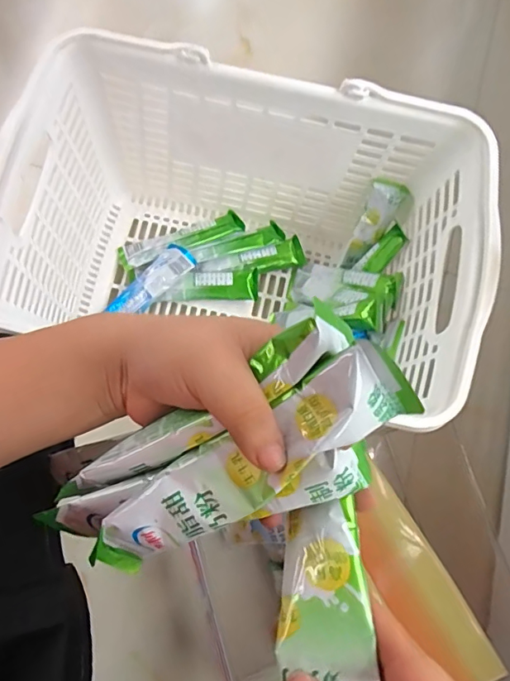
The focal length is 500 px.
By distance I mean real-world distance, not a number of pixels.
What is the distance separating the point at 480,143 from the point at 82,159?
1.323ft

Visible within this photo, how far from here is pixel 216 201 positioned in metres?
0.657

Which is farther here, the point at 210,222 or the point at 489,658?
the point at 210,222

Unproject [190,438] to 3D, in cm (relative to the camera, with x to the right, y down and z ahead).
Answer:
(-3.0, 4.4, 22.1)

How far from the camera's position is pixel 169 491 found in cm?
22.0

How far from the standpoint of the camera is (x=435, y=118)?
1.650 feet

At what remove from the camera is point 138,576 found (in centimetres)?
58.3

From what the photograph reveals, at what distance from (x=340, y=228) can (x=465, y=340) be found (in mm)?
268

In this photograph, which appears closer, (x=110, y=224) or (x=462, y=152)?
(x=462, y=152)

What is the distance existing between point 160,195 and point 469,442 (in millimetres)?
519

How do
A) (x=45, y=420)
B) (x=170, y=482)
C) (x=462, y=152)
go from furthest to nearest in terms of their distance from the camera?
(x=462, y=152)
(x=45, y=420)
(x=170, y=482)

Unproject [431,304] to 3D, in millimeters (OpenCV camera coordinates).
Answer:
(167, -34, 515)

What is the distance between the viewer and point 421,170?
0.557 metres

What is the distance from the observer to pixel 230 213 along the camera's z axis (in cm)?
66.7

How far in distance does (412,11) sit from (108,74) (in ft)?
2.065

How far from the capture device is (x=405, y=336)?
539mm

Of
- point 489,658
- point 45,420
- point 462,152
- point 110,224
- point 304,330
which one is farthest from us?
point 110,224

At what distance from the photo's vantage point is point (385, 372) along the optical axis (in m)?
0.205

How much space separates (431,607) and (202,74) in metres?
0.554

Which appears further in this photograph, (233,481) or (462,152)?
(462,152)

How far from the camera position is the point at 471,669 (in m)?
0.457

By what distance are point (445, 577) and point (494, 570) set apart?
0.142 meters

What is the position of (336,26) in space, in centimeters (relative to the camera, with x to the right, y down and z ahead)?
(13.1, -53.9, 91.6)
